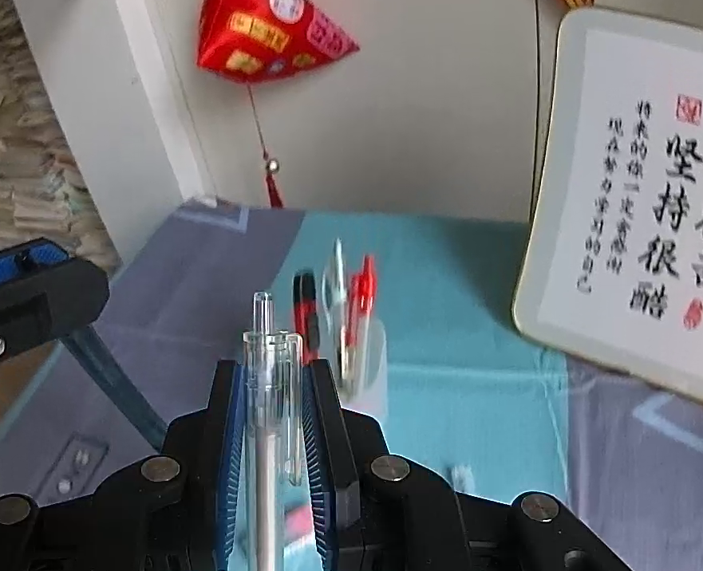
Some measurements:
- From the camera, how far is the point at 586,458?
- Its depth is about 27.7 cm.
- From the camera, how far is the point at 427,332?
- Its depth is about 37.2 cm.
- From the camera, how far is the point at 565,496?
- Its depth is about 26.2 cm.
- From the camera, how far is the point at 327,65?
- Its depth is about 59.7 cm.
